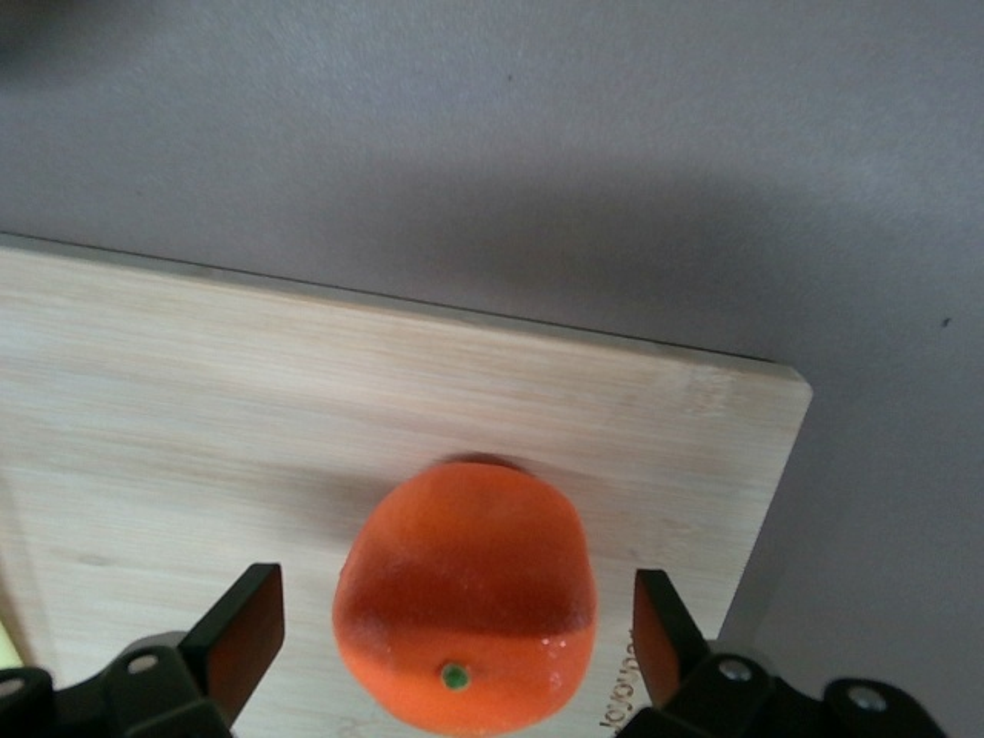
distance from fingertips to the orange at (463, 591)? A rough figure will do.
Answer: Roughly 0.02 metres
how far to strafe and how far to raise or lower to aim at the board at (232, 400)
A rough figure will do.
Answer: 0.07 metres left; 0.05 metres up
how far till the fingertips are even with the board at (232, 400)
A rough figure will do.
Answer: Roughly 0.02 metres
